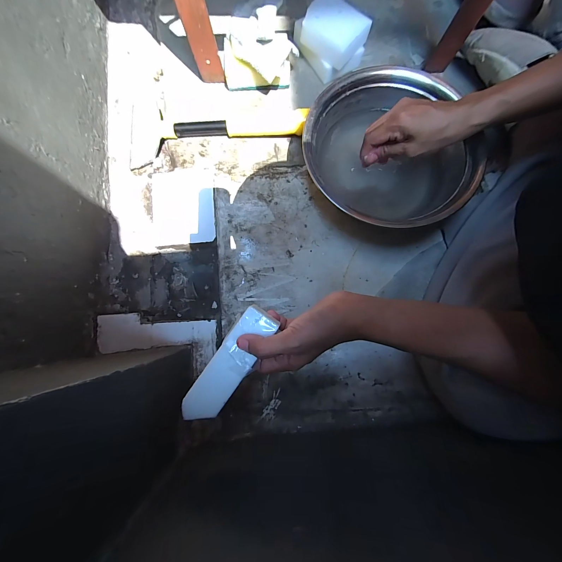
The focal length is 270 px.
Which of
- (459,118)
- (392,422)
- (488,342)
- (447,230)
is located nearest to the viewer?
(488,342)

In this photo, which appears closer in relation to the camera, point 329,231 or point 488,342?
point 488,342

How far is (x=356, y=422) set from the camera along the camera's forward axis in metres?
0.354

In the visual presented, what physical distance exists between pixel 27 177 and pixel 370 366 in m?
0.473

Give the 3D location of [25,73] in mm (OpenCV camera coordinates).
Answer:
(-289, -235, 304)

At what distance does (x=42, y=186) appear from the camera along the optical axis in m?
0.315

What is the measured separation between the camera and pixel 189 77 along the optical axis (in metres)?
0.453

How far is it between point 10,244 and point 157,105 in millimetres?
332

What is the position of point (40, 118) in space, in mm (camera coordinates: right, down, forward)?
(-286, -194, 320)

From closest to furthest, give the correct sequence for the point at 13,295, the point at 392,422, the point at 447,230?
1. the point at 13,295
2. the point at 392,422
3. the point at 447,230

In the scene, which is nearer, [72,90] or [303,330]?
[303,330]

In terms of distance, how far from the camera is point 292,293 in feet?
1.274

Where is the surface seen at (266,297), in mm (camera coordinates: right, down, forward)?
(-21, 24, 388)

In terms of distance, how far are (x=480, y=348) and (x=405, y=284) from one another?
158mm

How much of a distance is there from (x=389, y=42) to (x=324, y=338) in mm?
529

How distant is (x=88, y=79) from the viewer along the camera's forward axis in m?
0.410

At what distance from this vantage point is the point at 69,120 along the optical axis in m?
0.365

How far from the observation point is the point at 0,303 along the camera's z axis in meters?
0.256

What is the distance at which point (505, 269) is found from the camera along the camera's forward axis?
0.967 feet

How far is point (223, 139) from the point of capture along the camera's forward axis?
0.427 m

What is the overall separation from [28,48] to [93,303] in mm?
309

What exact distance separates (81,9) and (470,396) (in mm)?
740

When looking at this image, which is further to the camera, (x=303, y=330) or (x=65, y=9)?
(x=65, y=9)
